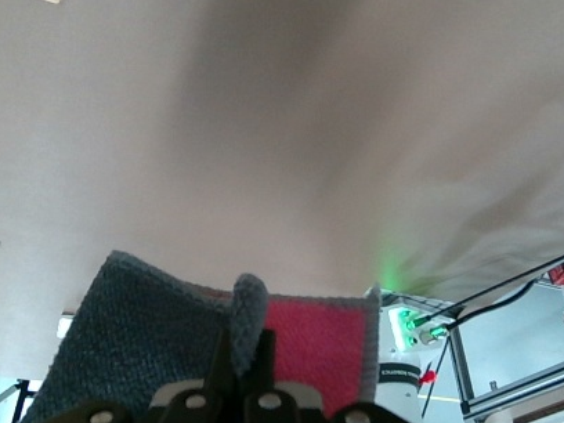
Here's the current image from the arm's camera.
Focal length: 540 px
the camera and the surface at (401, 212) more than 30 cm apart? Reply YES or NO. YES
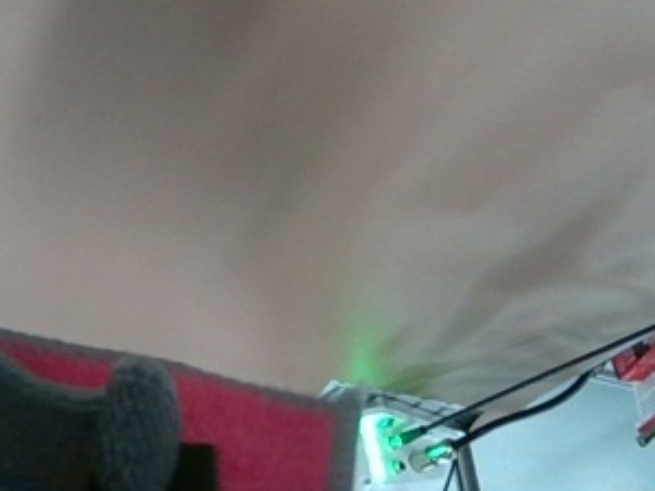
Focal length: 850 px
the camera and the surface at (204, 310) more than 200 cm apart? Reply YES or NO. NO
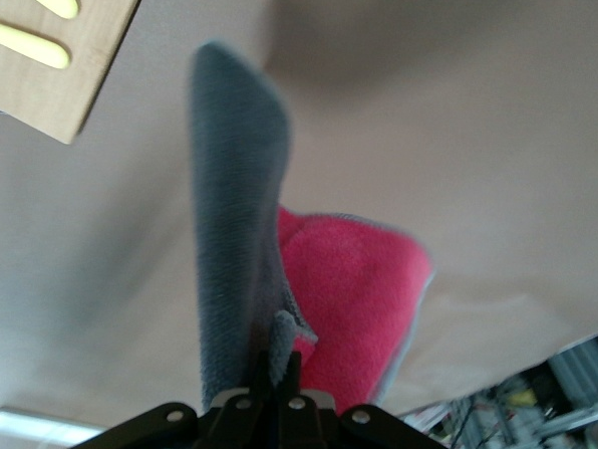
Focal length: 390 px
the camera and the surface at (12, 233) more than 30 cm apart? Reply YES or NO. YES
